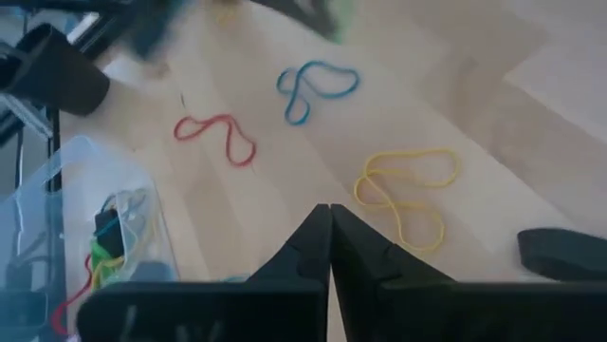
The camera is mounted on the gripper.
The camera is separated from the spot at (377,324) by 6.3 centimeters.
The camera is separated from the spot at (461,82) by 23.7 centimeters.
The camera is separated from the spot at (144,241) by 32.0 centimeters.
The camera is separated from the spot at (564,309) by 3.5 centimeters.
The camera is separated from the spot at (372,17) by 30.5 centimeters.
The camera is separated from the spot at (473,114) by 22.4 centimeters.
